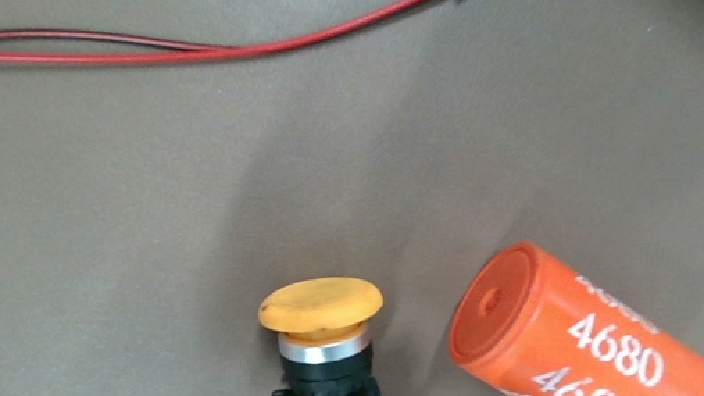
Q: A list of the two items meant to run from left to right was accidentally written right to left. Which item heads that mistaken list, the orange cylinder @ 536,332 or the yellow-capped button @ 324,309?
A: The orange cylinder.
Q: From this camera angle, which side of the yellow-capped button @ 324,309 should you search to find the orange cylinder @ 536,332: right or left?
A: Right.
